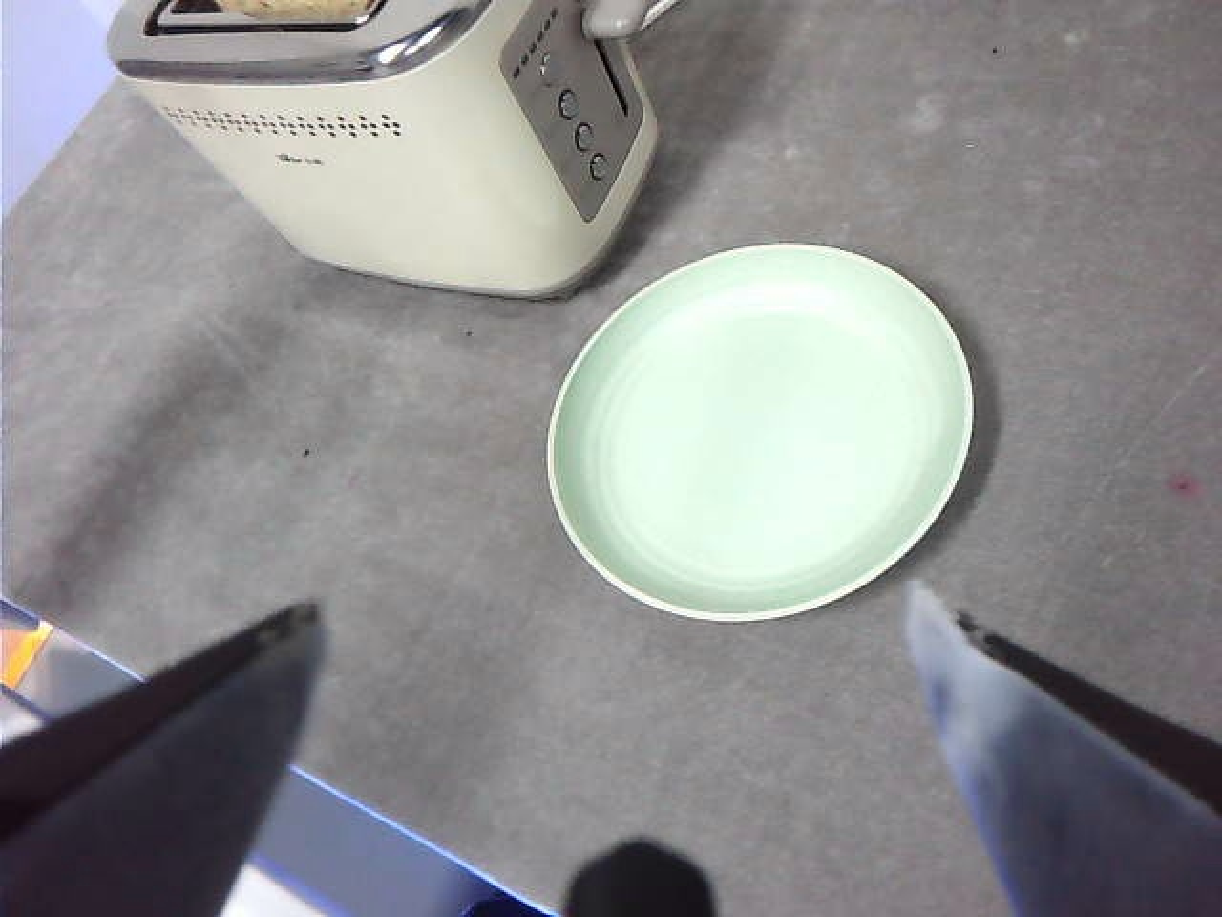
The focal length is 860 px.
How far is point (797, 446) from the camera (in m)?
0.405
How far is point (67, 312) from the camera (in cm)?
66.4
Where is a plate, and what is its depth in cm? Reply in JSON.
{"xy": [760, 430], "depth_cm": 41.4}
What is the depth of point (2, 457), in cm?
60.8
